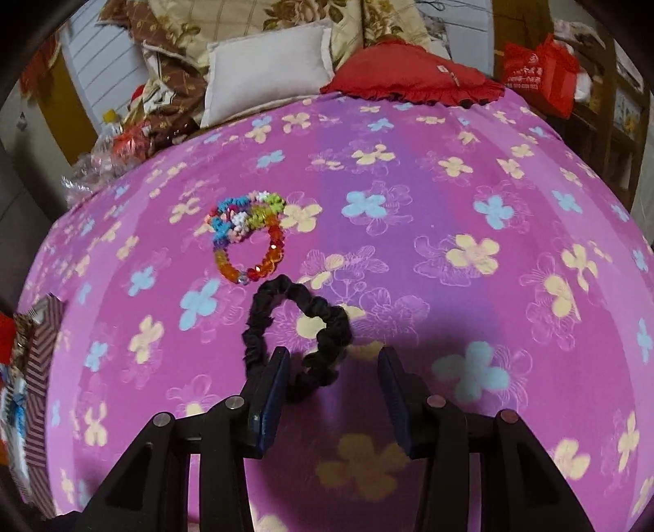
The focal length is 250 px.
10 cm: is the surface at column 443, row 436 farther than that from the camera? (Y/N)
N
